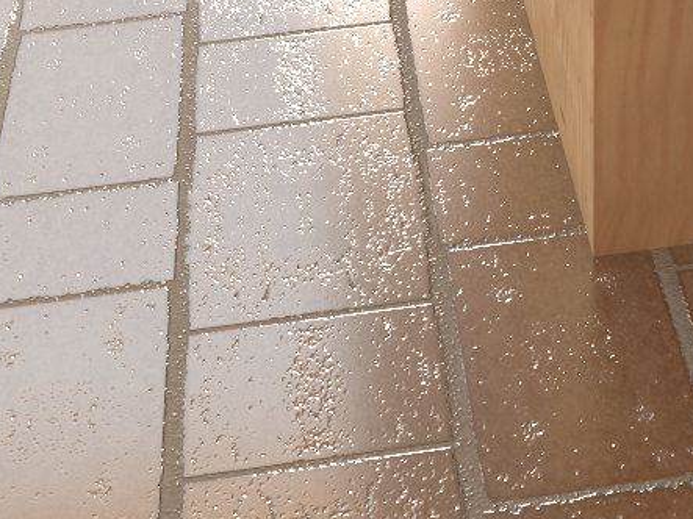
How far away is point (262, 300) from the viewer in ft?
7.77

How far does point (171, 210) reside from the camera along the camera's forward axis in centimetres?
256

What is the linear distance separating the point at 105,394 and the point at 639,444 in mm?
843

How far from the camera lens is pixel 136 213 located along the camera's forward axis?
257cm

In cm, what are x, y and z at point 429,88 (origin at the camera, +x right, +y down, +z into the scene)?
(16, -34, 273)

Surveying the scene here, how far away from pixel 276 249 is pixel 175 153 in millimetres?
349

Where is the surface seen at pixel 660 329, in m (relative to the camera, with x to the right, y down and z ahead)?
(0.51, 0.11, 2.21)

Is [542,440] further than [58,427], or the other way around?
[58,427]

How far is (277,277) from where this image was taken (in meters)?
2.40

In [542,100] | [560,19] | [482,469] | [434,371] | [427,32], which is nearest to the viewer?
[482,469]

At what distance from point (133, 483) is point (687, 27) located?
1072 millimetres

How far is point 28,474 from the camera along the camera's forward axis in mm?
2167

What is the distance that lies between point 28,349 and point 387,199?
0.66 m

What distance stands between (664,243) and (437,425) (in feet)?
1.74

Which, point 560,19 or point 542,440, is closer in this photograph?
point 542,440

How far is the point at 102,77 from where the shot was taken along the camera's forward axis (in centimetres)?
288

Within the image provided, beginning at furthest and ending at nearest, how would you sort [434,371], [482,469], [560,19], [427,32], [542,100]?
[427,32] → [542,100] → [560,19] → [434,371] → [482,469]

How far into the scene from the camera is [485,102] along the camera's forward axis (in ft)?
8.79

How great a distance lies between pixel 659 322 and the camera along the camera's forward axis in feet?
7.28

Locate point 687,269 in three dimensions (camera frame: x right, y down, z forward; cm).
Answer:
(57, 2, 230)

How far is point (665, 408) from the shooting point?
6.88 feet

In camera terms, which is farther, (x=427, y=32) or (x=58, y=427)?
(x=427, y=32)

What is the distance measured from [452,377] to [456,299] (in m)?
0.17
